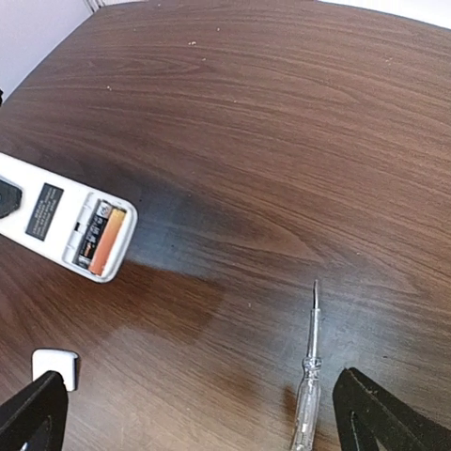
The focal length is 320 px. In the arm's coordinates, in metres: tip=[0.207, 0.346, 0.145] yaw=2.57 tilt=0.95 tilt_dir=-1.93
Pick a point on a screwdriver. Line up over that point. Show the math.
Screwdriver: at (309, 390)
Going straight down, the gripper lands at: (256, 386)
Offset right in the image ~ 0.038 m
Offset up in the image ~ -0.007 m
Image right, in the arm's axes = (cos(yaw), sin(yaw)) = (cos(2.57), sin(2.57)) = (-0.841, 0.541)
Image up, in the arm's axes = (-sin(yaw), cos(yaw)) = (-0.541, -0.841)
Move = offset right * image right + offset up * image up = 0.038 * (-0.841, 0.541) + (-0.007) * (-0.541, -0.841) = (-0.028, 0.026) m
Target = tip + move = (0.207, 0.346) + (-0.028, 0.026) = (0.179, 0.372) m
Length of the move = sqrt((-0.028)**2 + 0.026**2) = 0.038 m
Lined up already (within 0.02 m)? 0.038 >= 0.02, so no
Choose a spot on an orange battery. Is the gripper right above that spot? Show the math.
Orange battery: at (117, 216)
Going straight down, the gripper lands at: (256, 386)
Offset right in the image ~ -0.065 m
Offset up in the image ~ 0.102 m
Image right, in the arm's axes = (cos(yaw), sin(yaw)) = (cos(2.57), sin(2.57)) = (-0.841, 0.541)
Image up, in the arm's axes = (-sin(yaw), cos(yaw)) = (-0.541, -0.841)
Move = offset right * image right + offset up * image up = -0.065 * (-0.841, 0.541) + 0.102 * (-0.541, -0.841) = (-0.001, -0.121) m
Target = tip + move = (0.207, 0.346) + (-0.001, -0.121) = (0.206, 0.225) m
Length of the move = sqrt((-0.001)**2 + (-0.121)**2) = 0.121 m
Lined up (within 0.02 m)? 0.121 >= 0.02, so no
